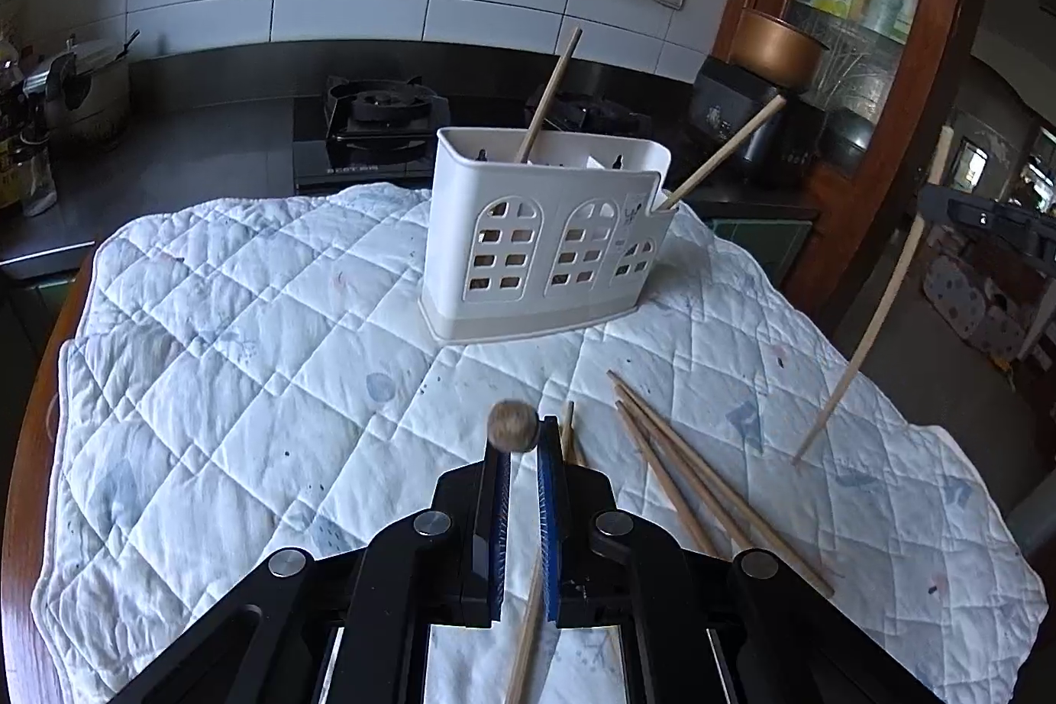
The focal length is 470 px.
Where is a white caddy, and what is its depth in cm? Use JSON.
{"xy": [547, 234], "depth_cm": 30.9}
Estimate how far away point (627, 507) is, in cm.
26.6
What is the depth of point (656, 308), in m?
0.433
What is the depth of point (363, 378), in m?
0.299
